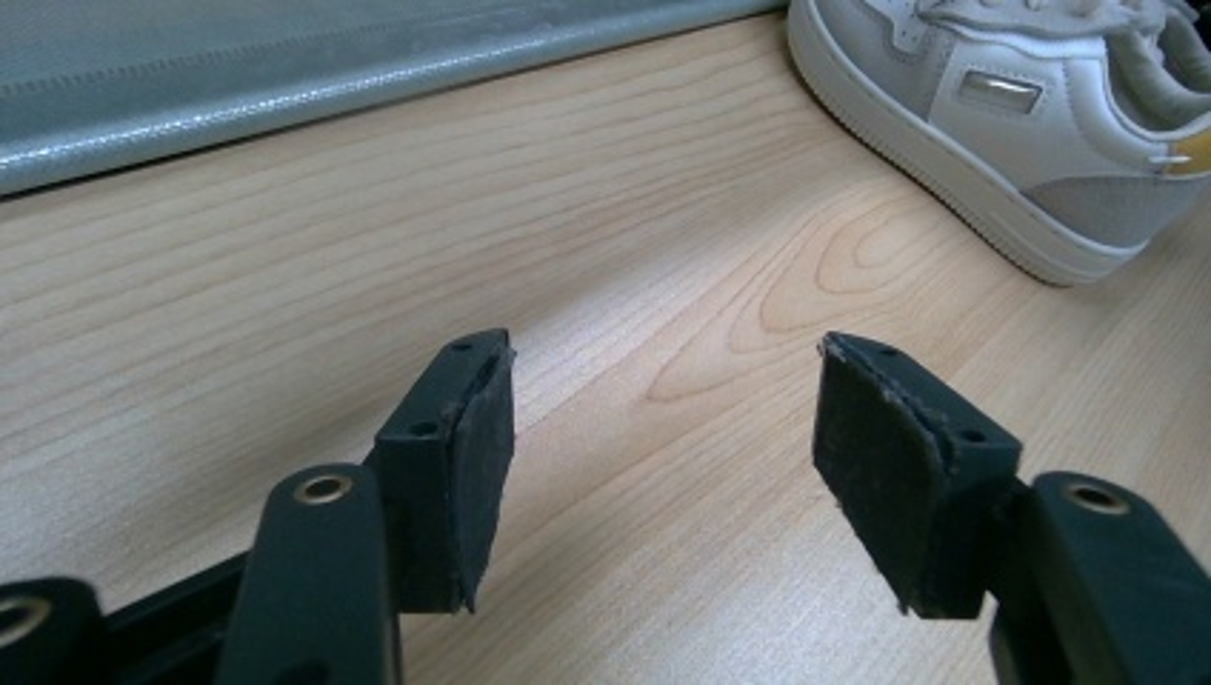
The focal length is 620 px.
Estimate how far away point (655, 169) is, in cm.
19.9
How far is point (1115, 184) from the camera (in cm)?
20.0
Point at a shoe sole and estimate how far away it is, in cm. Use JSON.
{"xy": [1052, 252], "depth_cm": 22.3}
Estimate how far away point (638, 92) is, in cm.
21.6
